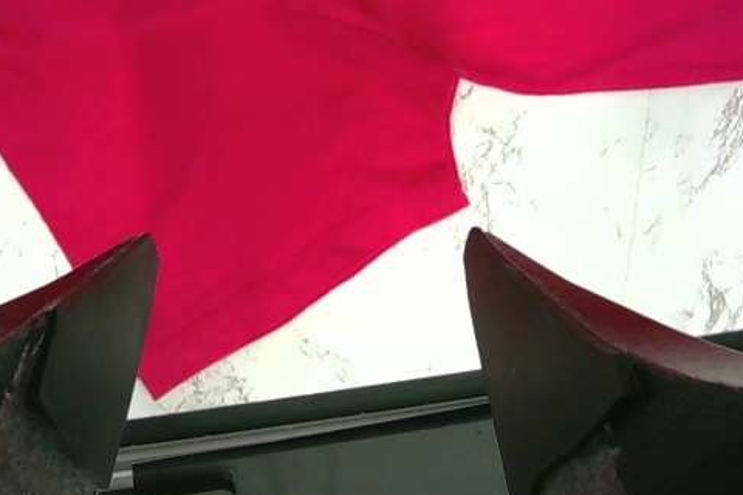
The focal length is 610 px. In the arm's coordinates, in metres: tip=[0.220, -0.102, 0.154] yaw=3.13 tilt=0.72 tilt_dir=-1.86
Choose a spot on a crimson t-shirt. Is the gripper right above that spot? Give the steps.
Crimson t-shirt: pixel (276, 31)
Spot straight below the gripper: (237, 157)
Error right in the picture ≈ 0.018 m
Error up in the picture ≈ 0.057 m
Picture right, in the arm's axes = (cos(yaw), sin(yaw)) = (cos(3.13), sin(3.13)) = (-1.000, 0.012)
Picture up, in the arm's axes = (-sin(yaw), cos(yaw)) = (-0.012, -1.000)
Move = error right × picture right + error up × picture up = 0.018 × (-1.000, 0.012) + 0.057 × (-0.012, -1.000) = (-0.019, -0.057) m
Target = tip + move = (0.220, -0.102) + (-0.019, -0.057) = (0.201, -0.159) m
Distance to move = √((-0.019)² + (-0.057)²) = 0.060 m
Lined up (within 0.02 m)? 0.060 ≥ 0.02, so no
